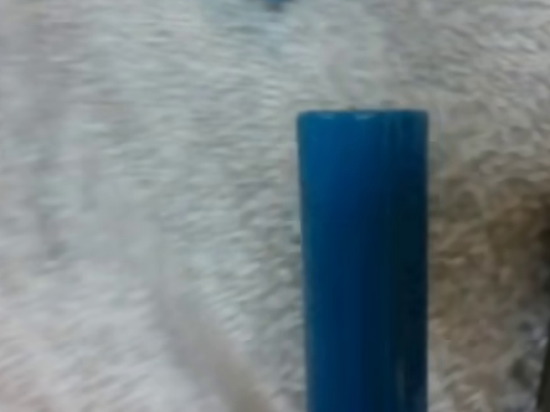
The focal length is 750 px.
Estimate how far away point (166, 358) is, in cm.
14.1
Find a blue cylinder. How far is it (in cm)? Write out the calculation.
Pixel: (364, 303)
Endpoints: (306, 324), (426, 324)
Size in the image = 426 - 306 = 120 px
Actual size: about 1.4 cm
Depth = focal length * actual size / size in the image = 750 * 1.4 / 120 = 8.8 cm
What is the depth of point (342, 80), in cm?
12.6
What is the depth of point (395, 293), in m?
0.087
